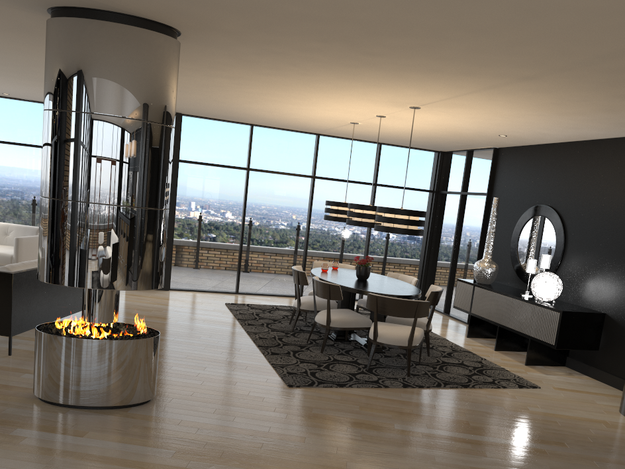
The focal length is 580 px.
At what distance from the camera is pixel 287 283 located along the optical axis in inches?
388

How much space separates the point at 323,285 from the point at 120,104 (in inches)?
121

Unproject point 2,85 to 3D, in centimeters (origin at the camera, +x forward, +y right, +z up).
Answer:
(825, -424, 202)

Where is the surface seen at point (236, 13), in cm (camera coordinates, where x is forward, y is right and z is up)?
(371, -46, 134)

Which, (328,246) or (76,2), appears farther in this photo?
(328,246)

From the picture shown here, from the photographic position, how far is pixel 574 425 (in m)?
4.90

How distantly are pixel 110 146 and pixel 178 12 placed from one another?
0.97m

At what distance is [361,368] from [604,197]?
3.49m

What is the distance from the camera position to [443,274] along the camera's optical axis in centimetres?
1002

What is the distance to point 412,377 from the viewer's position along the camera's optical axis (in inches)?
228

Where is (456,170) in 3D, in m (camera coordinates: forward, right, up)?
(9.97, 2.42, 1.07)

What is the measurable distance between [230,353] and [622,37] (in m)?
4.38

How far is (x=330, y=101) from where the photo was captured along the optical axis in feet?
21.4

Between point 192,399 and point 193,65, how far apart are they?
2.95 m

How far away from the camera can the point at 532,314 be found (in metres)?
6.82

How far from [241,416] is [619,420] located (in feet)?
11.3

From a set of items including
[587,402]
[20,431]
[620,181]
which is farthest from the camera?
[620,181]

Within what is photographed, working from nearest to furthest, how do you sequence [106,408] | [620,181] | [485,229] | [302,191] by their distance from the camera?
[106,408]
[620,181]
[485,229]
[302,191]

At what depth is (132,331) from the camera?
4365mm

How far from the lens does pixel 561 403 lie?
18.0ft

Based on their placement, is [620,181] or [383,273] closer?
[620,181]

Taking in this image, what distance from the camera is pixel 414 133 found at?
27.5 feet

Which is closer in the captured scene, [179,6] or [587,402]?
[179,6]
